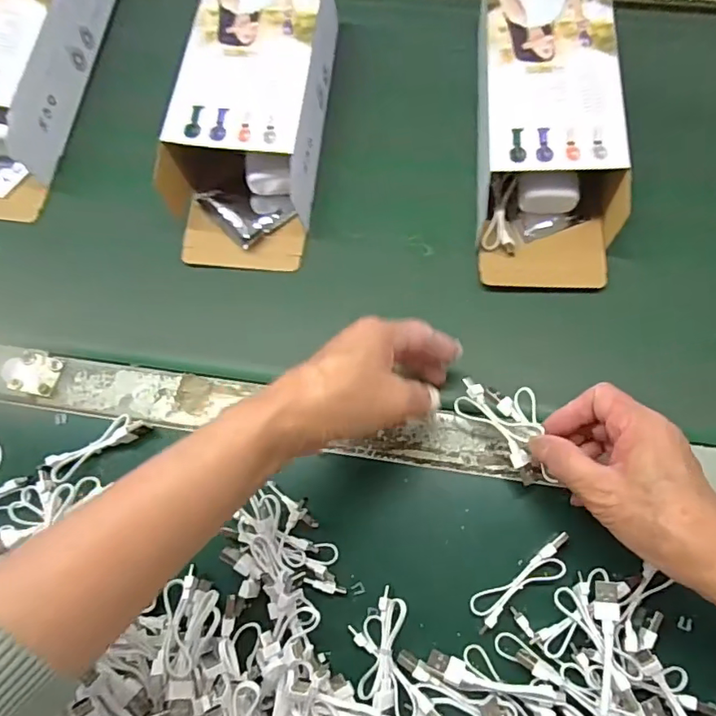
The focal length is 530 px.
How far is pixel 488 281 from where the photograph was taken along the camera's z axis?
408 mm

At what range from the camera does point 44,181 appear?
48.7cm

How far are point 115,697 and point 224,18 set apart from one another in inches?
19.39

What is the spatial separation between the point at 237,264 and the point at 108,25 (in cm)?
27.1

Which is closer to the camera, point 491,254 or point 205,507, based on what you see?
point 205,507

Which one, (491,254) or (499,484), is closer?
(499,484)

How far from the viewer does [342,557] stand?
1.101 feet

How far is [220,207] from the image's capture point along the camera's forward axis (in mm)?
458

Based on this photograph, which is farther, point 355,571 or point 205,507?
point 355,571

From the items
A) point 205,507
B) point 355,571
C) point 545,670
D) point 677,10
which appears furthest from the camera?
point 677,10

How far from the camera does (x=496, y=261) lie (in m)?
0.412

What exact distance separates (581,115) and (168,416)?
370mm

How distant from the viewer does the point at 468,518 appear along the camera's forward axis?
33.4cm

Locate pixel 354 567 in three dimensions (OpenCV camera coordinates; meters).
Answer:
(-0.002, 0.139, 0.332)

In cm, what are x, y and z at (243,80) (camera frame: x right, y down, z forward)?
(-8.4, -20.6, 44.6)

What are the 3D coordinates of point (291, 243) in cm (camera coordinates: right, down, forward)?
(-5.0, -8.6, 44.1)

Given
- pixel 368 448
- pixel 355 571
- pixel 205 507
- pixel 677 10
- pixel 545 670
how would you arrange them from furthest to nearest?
pixel 677 10
pixel 368 448
pixel 355 571
pixel 545 670
pixel 205 507

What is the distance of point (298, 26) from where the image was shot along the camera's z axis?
461 millimetres

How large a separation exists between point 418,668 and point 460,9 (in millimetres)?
534

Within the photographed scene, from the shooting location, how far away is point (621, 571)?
303 millimetres

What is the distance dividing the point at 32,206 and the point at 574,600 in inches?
20.44

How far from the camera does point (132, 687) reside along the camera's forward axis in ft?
0.969

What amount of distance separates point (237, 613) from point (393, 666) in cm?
10.2
